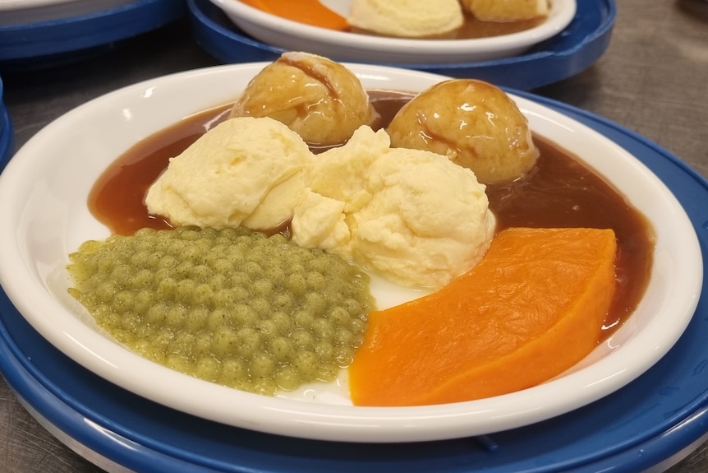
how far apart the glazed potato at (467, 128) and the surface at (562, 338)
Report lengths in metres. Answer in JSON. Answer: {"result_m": 0.096}
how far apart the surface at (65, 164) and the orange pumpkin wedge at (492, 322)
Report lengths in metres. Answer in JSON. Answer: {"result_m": 0.163}
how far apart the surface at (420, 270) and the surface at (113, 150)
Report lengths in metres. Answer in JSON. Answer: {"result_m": 0.130}
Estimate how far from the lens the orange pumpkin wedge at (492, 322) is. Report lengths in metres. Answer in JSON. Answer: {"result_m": 0.293}
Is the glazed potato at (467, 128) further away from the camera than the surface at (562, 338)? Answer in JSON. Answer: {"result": true}
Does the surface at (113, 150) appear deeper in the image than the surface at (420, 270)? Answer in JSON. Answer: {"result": true}
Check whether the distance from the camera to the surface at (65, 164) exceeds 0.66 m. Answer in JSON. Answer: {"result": false}
